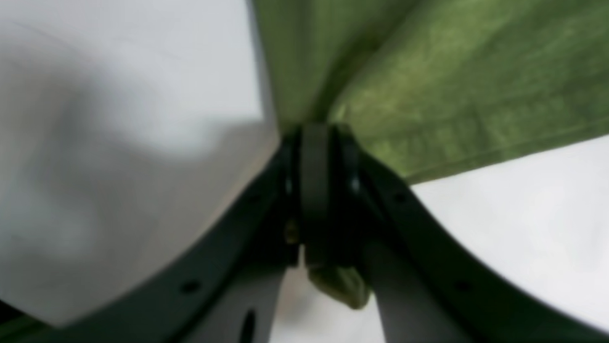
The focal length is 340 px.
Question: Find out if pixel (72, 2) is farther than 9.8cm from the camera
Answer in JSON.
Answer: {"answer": true}

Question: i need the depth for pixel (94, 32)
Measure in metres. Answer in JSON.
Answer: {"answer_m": 0.160}

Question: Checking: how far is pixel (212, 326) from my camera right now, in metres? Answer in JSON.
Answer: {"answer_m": 0.058}

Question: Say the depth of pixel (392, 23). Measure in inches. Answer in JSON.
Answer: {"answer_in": 5.3}

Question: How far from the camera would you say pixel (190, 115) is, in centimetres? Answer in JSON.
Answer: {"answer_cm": 15.8}

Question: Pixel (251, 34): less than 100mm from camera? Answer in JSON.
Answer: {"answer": false}

